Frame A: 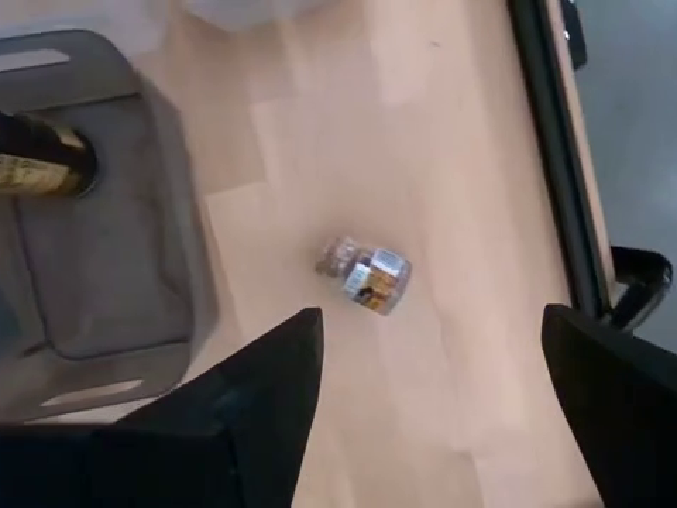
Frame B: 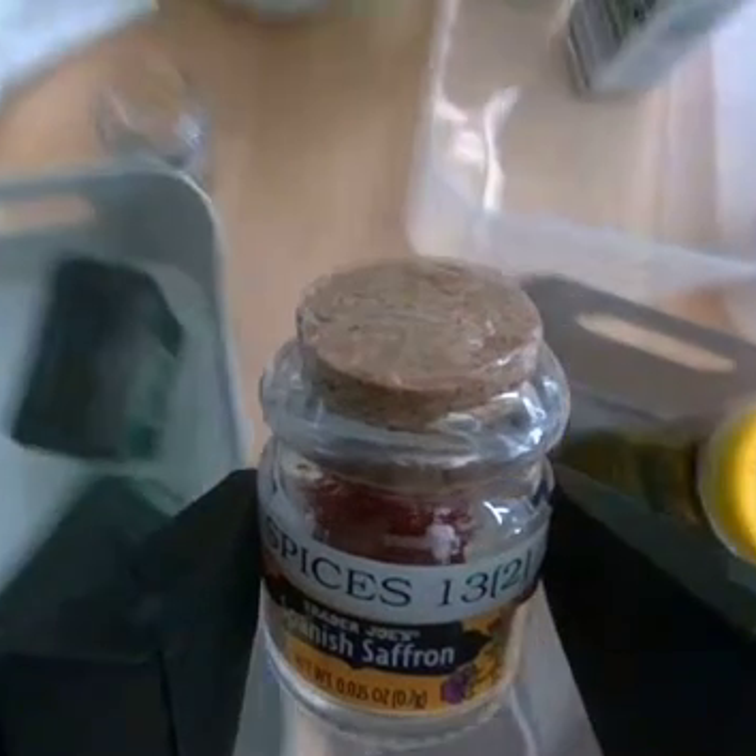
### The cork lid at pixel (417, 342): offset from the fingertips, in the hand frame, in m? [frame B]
0.000 m right / 0.031 m up / 0.016 m back

